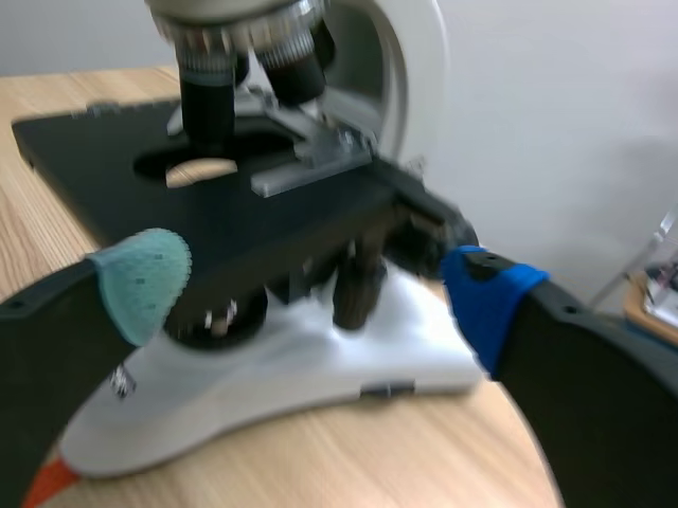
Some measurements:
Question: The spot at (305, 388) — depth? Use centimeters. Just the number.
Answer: 27.5

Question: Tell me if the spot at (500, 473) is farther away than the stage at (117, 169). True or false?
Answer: True

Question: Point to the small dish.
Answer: Not in the image

